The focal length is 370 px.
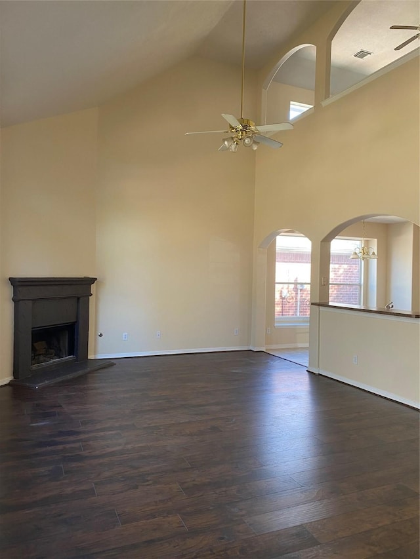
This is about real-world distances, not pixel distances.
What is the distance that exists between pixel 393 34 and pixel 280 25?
1.76m

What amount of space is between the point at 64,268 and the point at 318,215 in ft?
12.4

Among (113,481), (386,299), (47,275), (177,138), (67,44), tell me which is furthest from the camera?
(386,299)

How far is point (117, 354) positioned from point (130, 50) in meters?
4.33

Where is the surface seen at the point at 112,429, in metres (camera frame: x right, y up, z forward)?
(-0.87, -1.34, 3.31)

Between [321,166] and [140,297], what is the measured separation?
3491 millimetres

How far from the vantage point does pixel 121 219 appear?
602 centimetres

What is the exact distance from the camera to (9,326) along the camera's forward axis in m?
4.68

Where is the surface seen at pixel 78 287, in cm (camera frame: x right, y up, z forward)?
(-195, -12, 549)

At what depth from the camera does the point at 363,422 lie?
3600mm

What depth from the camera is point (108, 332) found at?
237 inches

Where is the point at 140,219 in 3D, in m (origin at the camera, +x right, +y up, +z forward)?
(-1.15, 0.99, 6.16)

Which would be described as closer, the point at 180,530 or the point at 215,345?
the point at 180,530

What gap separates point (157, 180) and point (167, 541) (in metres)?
5.34

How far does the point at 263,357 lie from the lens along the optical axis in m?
6.51

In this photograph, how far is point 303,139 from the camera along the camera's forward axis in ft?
19.0

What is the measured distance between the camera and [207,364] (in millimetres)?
5879

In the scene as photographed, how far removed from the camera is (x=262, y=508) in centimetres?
222

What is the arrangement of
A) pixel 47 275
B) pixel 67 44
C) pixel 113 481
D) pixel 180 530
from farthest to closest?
pixel 47 275 → pixel 67 44 → pixel 113 481 → pixel 180 530

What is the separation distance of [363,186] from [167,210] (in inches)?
124

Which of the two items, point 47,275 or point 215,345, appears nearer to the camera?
point 47,275

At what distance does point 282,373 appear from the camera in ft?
17.9

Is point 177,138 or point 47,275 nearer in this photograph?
point 47,275
